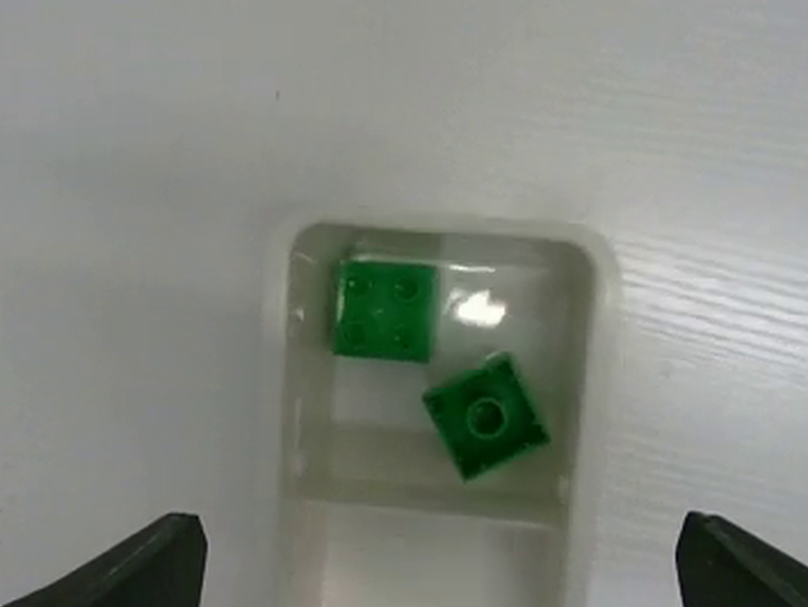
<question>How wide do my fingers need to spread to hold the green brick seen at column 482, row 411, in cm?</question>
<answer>About 3.0 cm, judging by the image.</answer>
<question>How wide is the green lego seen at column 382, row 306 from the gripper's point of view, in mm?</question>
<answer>Around 30 mm, I'd say.</answer>
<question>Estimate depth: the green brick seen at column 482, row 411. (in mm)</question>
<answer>Roughly 284 mm from the viewpoint.</answer>
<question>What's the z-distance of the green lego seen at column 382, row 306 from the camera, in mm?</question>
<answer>281 mm from the camera.</answer>
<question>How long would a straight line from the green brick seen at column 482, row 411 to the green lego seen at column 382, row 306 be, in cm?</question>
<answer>Somewhere around 4.6 cm.</answer>
